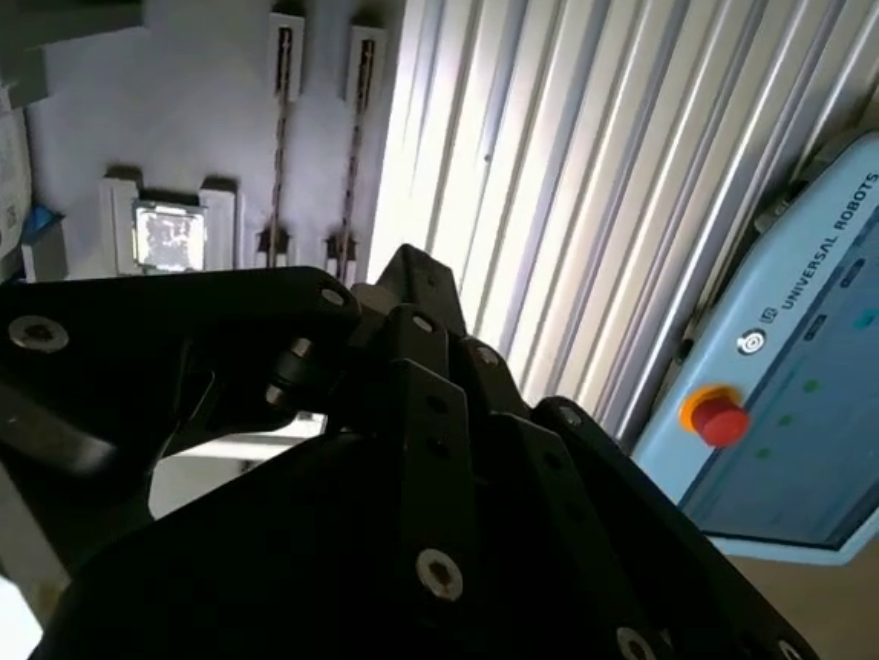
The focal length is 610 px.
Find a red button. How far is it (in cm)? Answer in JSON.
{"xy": [720, 423], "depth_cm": 34.9}
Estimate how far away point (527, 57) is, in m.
0.297
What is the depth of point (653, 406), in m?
0.414
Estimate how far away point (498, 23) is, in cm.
28.9
